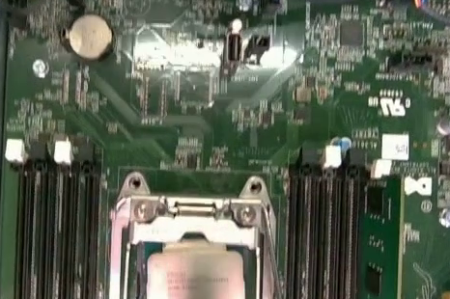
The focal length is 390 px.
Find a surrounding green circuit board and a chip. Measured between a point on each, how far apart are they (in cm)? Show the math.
Surrounding green circuit board: pixel (160, 112), depth ~ 17.9 cm
Chip: pixel (351, 29), depth ~ 18.1 cm
Difference in the image plane ~ 10.0 cm
Depth difference = 18.1 - 17.9 = 0.2 cm
Total distance = sqrt(difference in the image plane**2 + depth difference**2) = sqrt(10.0**2 + 0.2**2) = 10.0 cm
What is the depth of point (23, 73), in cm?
17.9
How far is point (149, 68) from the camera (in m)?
0.18
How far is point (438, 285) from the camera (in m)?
0.18
